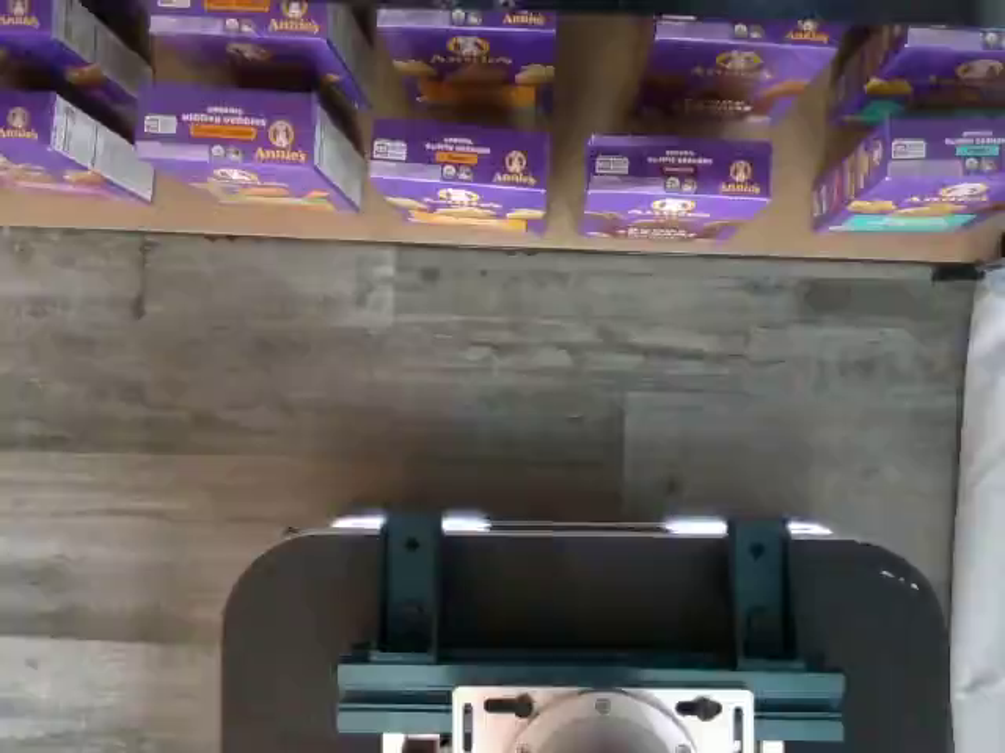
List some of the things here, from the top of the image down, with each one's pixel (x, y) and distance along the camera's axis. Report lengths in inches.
- purple snack box: [324, 41], 29.5 in
- purple snack box: [63, 41], 30.0 in
- purple snack box: [504, 60], 31.3 in
- purple snack box: [900, 68], 30.5 in
- purple snack box: [716, 69], 30.6 in
- purple snack box: [47, 145], 29.0 in
- purple snack box: [239, 146], 28.9 in
- purple snack box: [434, 171], 28.9 in
- purple snack box: [911, 174], 28.6 in
- purple snack box: [636, 187], 28.8 in

